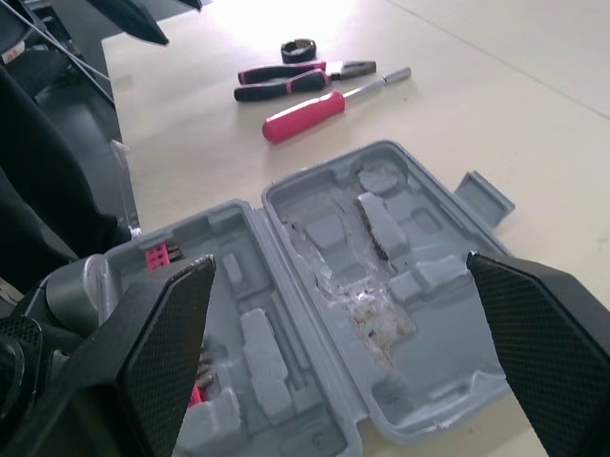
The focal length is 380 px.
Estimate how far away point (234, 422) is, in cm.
18.9
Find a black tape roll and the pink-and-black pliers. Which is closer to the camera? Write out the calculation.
Black tape roll: pixel (297, 51), depth ≈ 45.5 cm
Pink-and-black pliers: pixel (308, 76), depth ≈ 39.8 cm
Comparison: 39.8 < 45.5
Answer: pink-and-black pliers
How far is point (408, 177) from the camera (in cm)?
29.1
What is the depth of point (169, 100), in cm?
44.4
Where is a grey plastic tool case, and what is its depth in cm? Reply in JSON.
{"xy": [346, 318], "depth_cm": 21.9}
